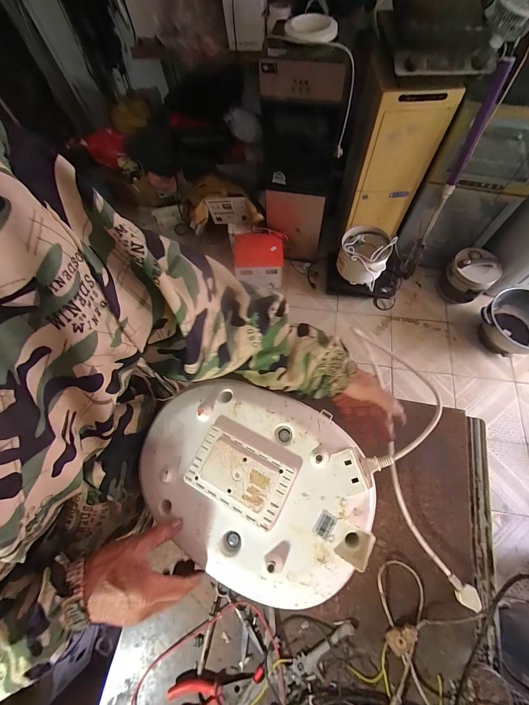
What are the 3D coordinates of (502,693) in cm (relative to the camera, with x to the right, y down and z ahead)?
(33.5, 48.0, 39.7)

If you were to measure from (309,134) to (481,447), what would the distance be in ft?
4.03

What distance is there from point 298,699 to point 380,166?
146.4cm

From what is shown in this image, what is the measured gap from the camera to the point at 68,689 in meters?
0.99

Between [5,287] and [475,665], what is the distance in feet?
2.57

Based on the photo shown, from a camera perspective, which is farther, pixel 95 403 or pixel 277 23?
pixel 277 23

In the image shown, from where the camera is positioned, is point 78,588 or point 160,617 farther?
point 160,617

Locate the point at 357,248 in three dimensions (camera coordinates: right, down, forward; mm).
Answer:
(425, -474, 1302)

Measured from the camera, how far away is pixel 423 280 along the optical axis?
149.3 centimetres

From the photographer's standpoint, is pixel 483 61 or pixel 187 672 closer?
pixel 187 672

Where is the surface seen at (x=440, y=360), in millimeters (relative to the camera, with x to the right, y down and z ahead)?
(847, 42, 1370)

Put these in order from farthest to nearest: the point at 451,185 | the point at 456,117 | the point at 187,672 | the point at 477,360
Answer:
the point at 477,360
the point at 451,185
the point at 456,117
the point at 187,672

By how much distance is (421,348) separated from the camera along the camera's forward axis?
1.40 meters

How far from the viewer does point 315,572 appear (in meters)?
0.34

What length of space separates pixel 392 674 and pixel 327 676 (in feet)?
0.33

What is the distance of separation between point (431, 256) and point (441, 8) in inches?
33.58

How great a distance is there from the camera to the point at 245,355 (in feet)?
1.30

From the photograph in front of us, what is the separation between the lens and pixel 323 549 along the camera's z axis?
34.2cm

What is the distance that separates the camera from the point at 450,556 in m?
0.50

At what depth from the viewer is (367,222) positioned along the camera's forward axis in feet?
4.36

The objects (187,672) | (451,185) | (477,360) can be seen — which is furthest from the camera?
(477,360)

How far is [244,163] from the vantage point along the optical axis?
1.40m

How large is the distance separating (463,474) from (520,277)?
3.972 feet
